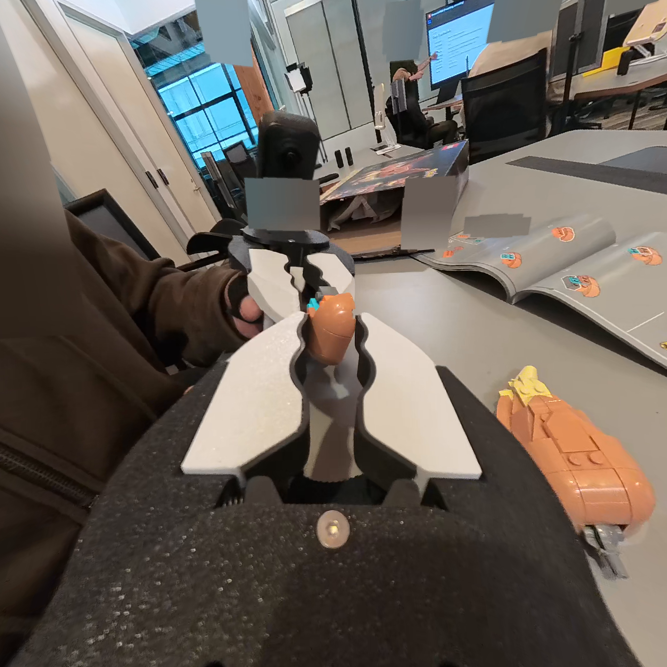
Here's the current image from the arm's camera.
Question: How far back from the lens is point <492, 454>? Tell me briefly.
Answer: Approximately 2.7 in.

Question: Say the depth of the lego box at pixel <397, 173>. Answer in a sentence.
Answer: It's 20.7 in away.

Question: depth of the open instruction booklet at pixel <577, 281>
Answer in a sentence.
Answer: The open instruction booklet at pixel <577, 281> sits about 9.0 in away.

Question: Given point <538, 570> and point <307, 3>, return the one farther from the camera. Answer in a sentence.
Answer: It would be point <307, 3>.

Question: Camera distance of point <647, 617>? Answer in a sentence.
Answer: It's 4.3 in away.

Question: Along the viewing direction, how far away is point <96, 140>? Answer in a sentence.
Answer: I'd estimate 90.6 in.

